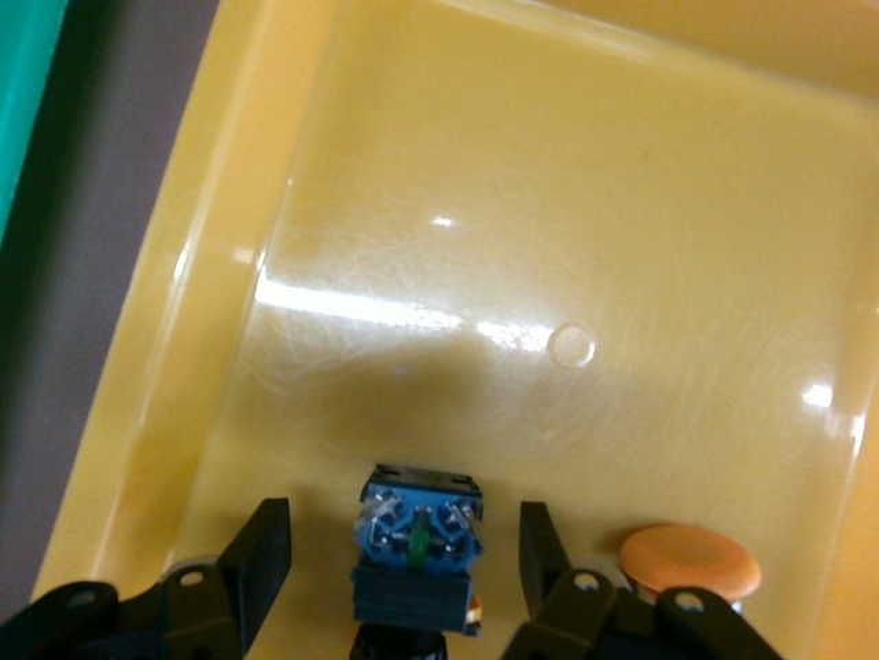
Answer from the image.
> The distance from the gripper fingertips to the button seen at (416, 557) is what?
approx 1.5 centimeters
